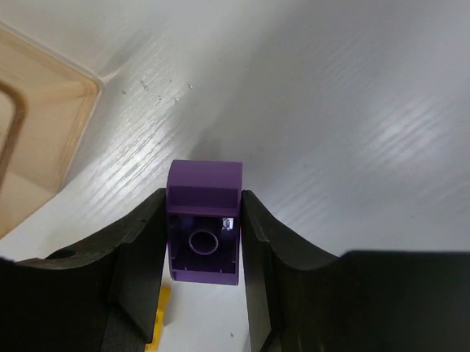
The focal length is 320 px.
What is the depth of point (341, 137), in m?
0.155
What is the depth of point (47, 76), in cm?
16.0
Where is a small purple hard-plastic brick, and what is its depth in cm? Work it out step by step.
Location: (203, 188)
Edge pixels: (200, 282), (205, 161)
Apparent size = sqrt((205 - 200)^2 + (282 - 161)^2) = 121 px
Physical size: about 5.6 cm
Depth = focal length * physical size / apparent size = 320 * 5.6 / 121 = 14.8 cm
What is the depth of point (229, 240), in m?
0.147
